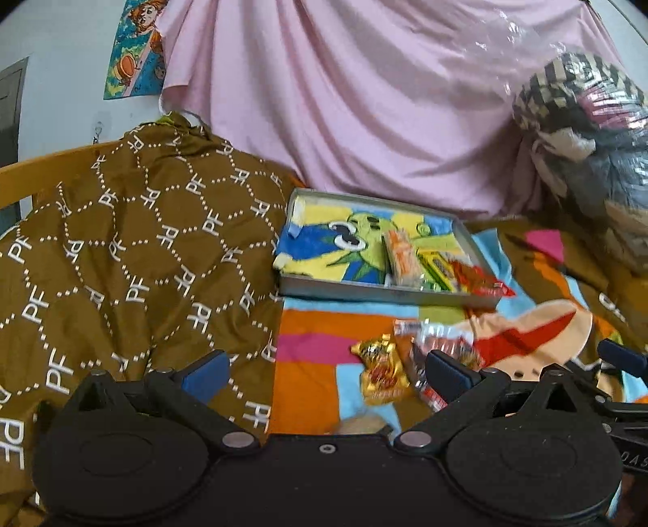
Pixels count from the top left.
Given 20 cm, is the spot at (x=465, y=293) nearer the camera than that?
A. No
B. Yes
Answer: A
how far away is the spot at (x=487, y=52) from the camera in this shot
A. 81.3 cm
B. 46.5 cm
Answer: B
Say which is more distant from the camera: the spot at (x=171, y=238) or the spot at (x=528, y=304).
A. the spot at (x=528, y=304)
B. the spot at (x=171, y=238)
Answer: A
Is the spot at (x=516, y=176) located more distant from the camera compared to the spot at (x=273, y=260)?
A. Yes
B. No
Answer: A
